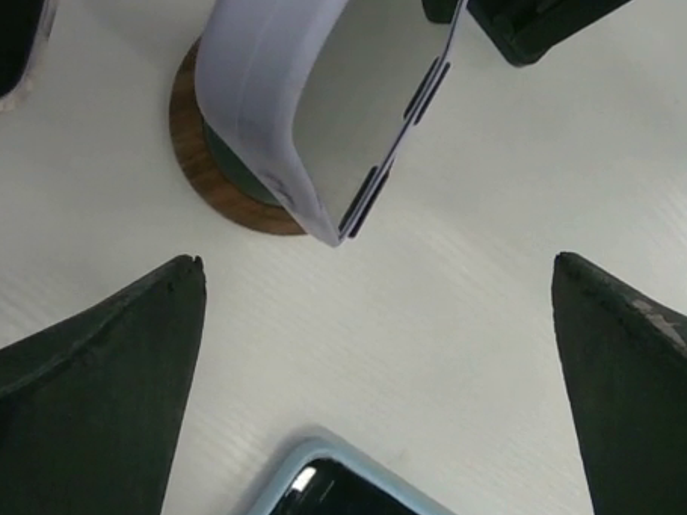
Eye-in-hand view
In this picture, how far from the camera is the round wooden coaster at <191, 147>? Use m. ~0.246 m
